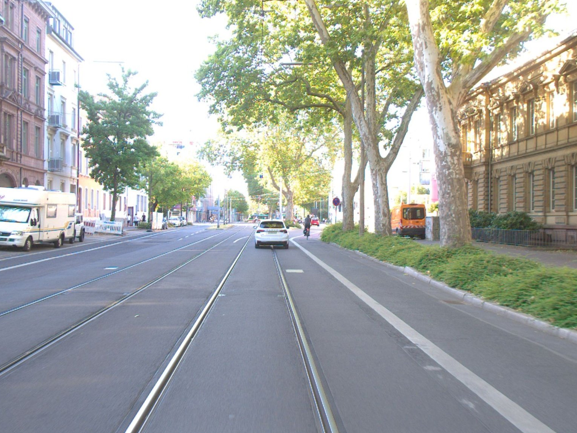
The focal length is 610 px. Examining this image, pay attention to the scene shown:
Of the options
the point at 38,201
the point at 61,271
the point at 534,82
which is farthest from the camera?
the point at 534,82

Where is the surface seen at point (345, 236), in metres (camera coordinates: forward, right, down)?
(34.72, 3.24, 1.07)

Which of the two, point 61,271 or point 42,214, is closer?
point 61,271

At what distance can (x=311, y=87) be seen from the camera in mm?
42483

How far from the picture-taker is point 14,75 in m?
40.8

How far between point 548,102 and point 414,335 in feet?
99.8

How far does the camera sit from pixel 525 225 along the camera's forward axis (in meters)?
34.7

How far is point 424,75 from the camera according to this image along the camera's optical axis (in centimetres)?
1765

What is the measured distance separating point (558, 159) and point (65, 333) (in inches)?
1218

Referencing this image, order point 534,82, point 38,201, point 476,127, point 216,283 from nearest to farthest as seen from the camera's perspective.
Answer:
point 216,283 < point 38,201 < point 534,82 < point 476,127

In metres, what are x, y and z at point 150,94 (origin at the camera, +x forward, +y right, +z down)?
(50.90, -11.60, -9.75)

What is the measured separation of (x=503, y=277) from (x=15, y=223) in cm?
2222

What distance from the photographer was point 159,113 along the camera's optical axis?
5232 centimetres

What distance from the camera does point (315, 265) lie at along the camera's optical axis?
1969 cm

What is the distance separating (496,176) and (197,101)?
21137mm

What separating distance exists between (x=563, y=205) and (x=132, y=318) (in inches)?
1141

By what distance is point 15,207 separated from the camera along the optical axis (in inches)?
1100

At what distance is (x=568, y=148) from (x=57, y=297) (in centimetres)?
2854

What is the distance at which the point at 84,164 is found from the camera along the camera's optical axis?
193 feet

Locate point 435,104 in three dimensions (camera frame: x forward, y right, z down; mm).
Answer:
(17391, 4188, -3051)

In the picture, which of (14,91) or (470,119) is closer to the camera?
(14,91)

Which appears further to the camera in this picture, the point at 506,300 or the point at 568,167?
the point at 568,167

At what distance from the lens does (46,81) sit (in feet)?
156
